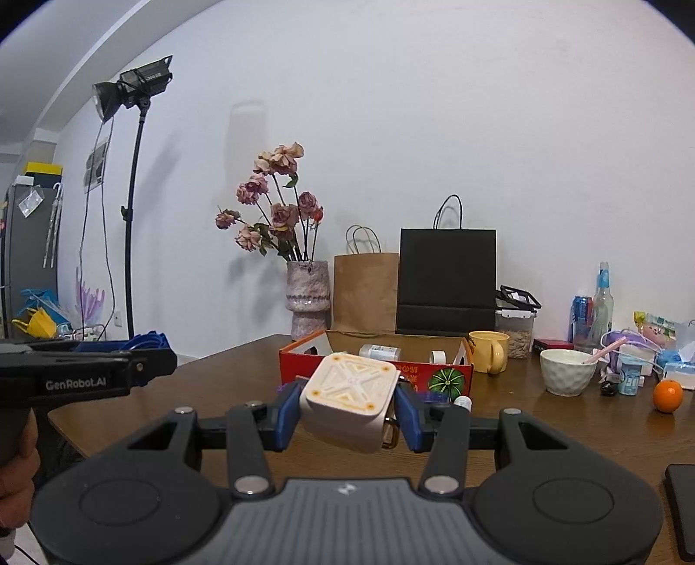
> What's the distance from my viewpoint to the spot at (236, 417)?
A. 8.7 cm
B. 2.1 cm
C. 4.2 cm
A
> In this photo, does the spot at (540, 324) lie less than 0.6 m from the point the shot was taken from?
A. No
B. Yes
A
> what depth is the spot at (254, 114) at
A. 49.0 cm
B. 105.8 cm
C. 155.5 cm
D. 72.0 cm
B
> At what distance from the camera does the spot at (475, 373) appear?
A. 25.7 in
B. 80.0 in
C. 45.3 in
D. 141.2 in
A
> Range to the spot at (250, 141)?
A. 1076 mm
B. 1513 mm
A
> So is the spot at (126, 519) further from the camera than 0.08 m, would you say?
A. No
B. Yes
A
